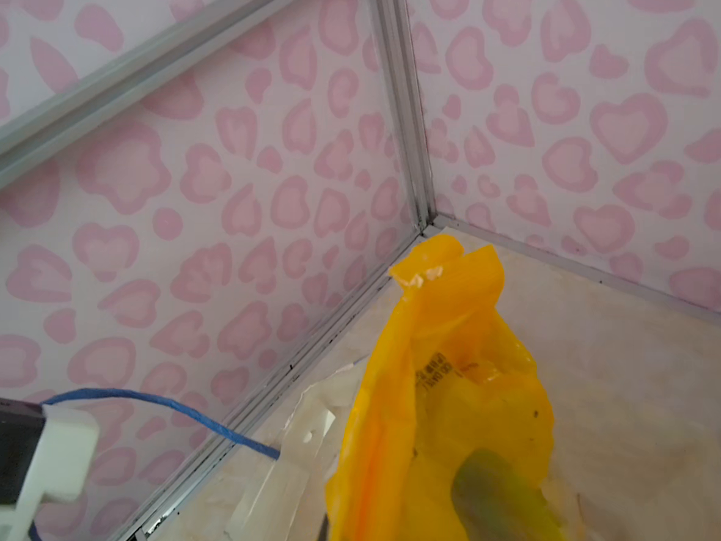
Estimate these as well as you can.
The spot at 417,22 sits 57 centimetres from the camera.
Seen from the camera, of the spot at 90,253 and the spot at 3,161 the further one is the spot at 90,253.
In this image, the depth of the spot at 140,420 is roughly 52 centimetres.
The spot at 517,179 has a depth from the camera of 60 centimetres.
From the lens, the spot at 250,123 is about 50 centimetres away.
